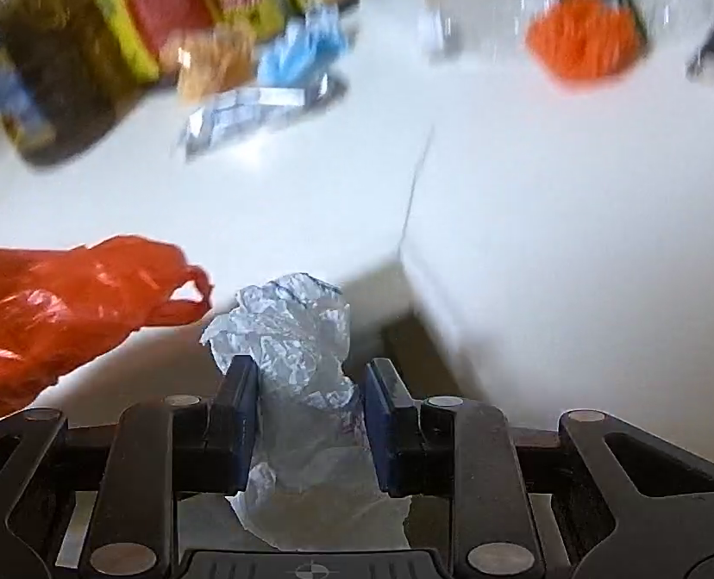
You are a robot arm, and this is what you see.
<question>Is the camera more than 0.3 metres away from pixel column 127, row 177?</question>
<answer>Yes</answer>
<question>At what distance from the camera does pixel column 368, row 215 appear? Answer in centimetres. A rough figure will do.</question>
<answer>Close to 35 centimetres.</answer>
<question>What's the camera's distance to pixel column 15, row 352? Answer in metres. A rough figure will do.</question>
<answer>Estimated at 0.21 metres.</answer>
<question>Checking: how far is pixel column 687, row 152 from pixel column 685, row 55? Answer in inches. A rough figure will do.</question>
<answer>The distance is about 4 inches.</answer>
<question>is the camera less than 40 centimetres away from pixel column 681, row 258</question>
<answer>Yes</answer>
